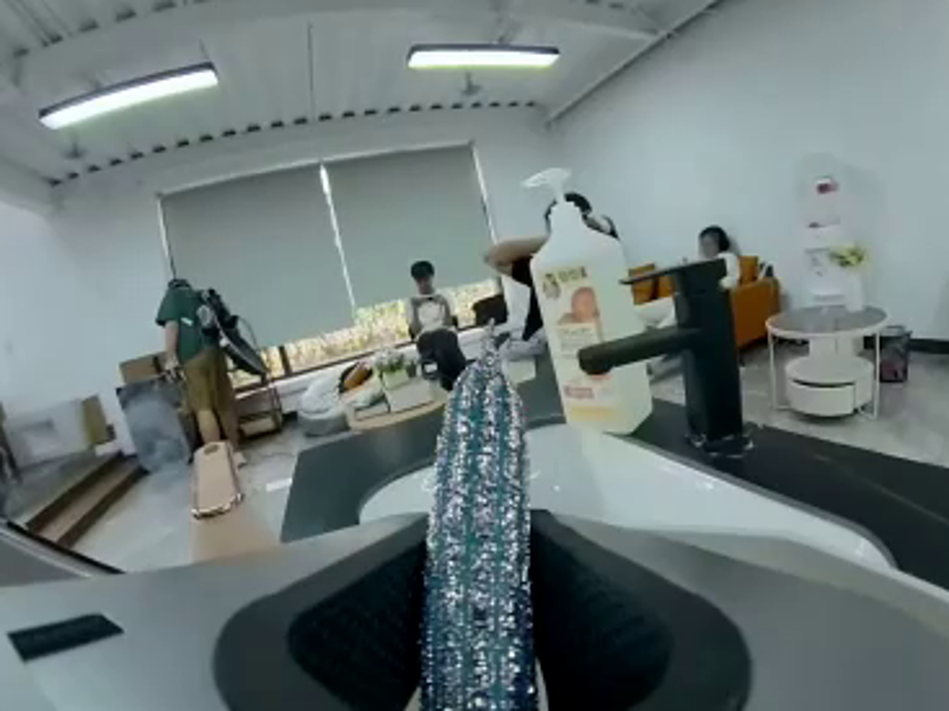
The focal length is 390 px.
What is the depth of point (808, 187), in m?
2.074
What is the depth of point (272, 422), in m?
3.157
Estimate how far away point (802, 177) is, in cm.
209.1
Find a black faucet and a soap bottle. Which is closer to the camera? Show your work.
Black faucet: at (704, 334), depth ≈ 32.9 cm
Soap bottle: at (577, 275), depth ≈ 40.2 cm
Comparison: 32.9 < 40.2
Closer to the camera: black faucet
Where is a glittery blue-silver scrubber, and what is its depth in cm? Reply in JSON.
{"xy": [464, 588], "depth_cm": 7.2}
